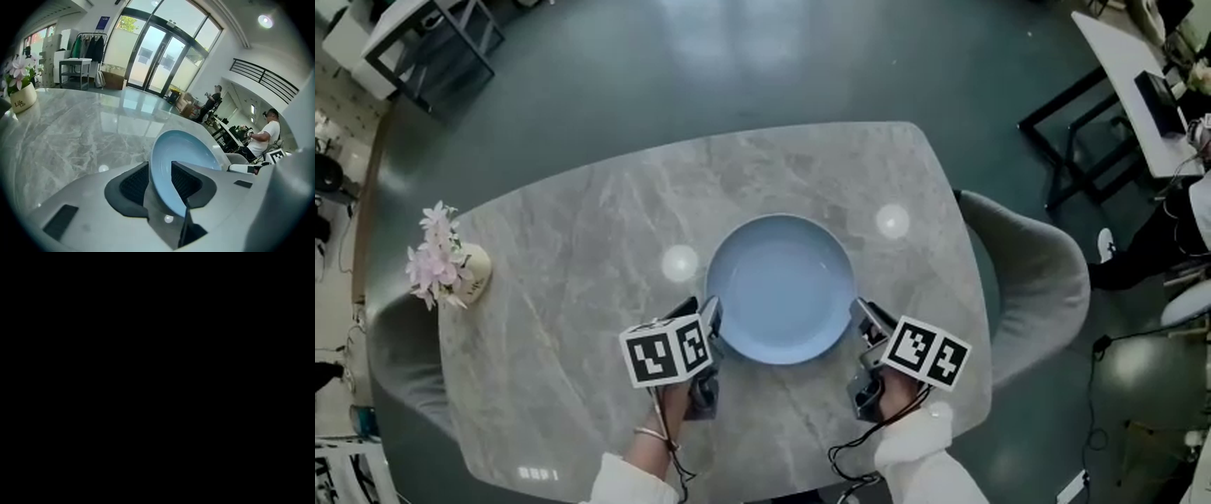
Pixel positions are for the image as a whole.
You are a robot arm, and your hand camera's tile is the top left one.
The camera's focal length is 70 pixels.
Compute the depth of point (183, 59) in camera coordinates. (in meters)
about 2.199 meters
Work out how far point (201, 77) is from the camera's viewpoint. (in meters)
about 2.481 meters
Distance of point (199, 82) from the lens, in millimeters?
about 2625 millimeters
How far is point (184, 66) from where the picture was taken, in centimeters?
about 239.4 centimeters
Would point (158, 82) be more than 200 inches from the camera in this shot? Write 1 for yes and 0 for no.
0
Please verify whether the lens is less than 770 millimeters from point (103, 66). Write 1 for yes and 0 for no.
0
